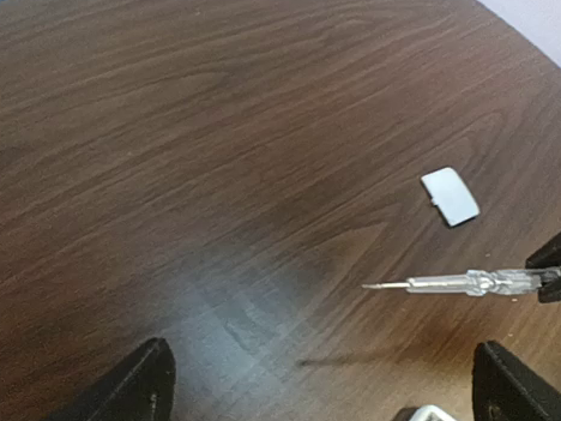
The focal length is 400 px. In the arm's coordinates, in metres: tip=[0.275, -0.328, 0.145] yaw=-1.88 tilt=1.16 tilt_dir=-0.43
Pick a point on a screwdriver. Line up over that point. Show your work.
Screwdriver: at (506, 282)
Spot straight below the gripper: (257, 408)
Offset right in the image ≈ 0.103 m
Offset up in the image ≈ 0.048 m
Image right, in the arm's axes = (cos(yaw), sin(yaw)) = (cos(-1.88), sin(-1.88)) = (-0.304, -0.953)
Image up, in the arm's axes = (-sin(yaw), cos(yaw)) = (0.953, -0.304)
Move = offset right × image right + offset up × image up = 0.103 × (-0.304, -0.953) + 0.048 × (0.953, -0.304) = (0.014, -0.113) m
New position = tip + move = (0.275, -0.328) + (0.014, -0.113) = (0.289, -0.441) m
Distance to move = √(0.014² + (-0.113)²) = 0.114 m
Lined up before the move (within 0.02 m)? 0.114 ≥ 0.02, so no
